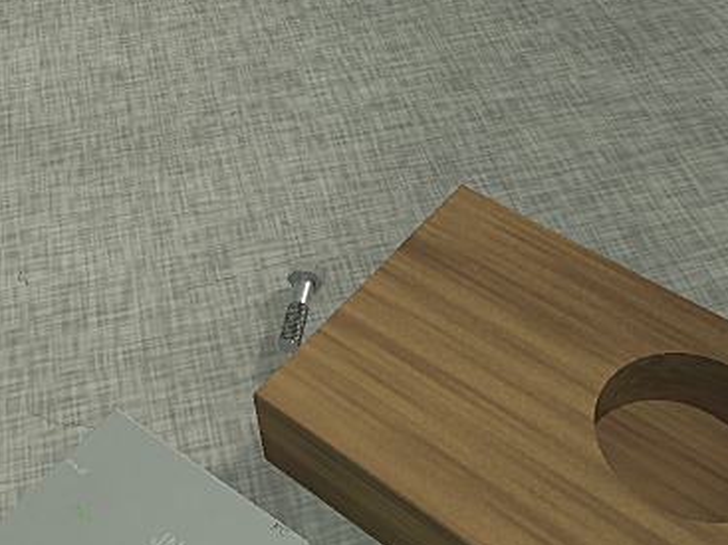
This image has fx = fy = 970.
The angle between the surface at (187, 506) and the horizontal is 0°.
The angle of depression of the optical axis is 50°.
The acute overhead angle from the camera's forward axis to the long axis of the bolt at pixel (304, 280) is 10°.
